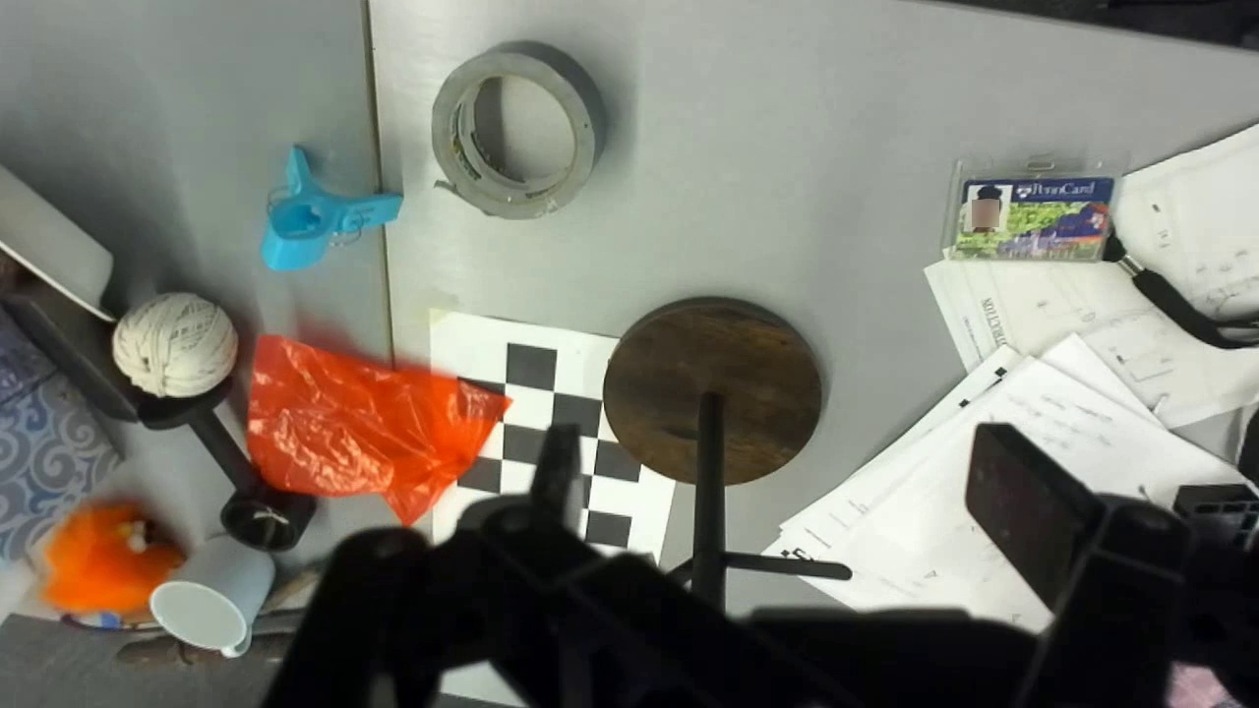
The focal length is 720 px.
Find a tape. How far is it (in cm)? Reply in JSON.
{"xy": [509, 198], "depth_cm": 46.3}
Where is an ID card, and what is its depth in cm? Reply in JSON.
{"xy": [1029, 219], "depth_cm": 46.6}
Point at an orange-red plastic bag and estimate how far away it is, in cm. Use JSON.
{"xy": [365, 429], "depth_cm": 59.5}
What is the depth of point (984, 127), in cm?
45.1
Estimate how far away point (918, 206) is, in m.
0.48
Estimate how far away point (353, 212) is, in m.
0.48
